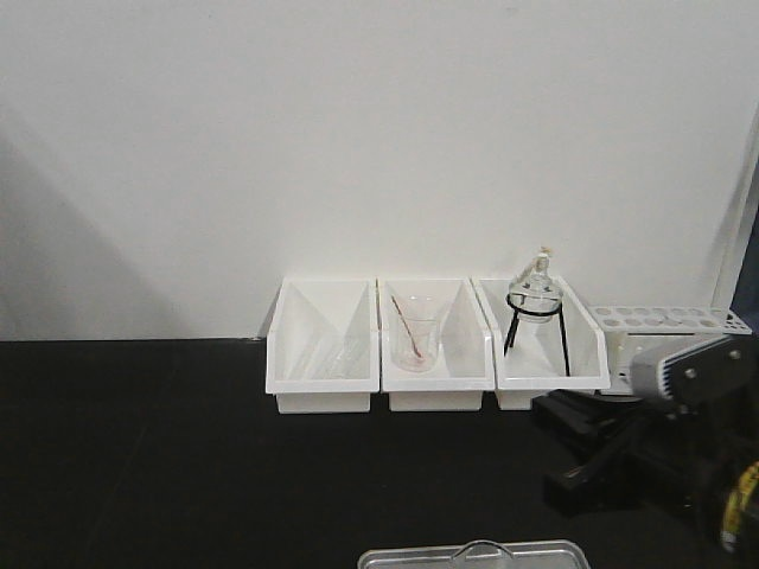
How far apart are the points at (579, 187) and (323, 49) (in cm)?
44.8
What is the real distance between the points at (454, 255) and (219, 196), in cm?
38.7
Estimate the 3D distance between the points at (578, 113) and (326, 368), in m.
0.554
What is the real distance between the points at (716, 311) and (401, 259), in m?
0.550
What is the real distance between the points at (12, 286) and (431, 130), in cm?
72.7
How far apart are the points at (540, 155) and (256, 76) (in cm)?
44.1
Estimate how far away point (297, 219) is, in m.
0.933
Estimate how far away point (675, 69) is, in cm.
85.9
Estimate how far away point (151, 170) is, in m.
0.900
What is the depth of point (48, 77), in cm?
83.3
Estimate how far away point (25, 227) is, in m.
0.923
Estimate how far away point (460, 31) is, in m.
0.825
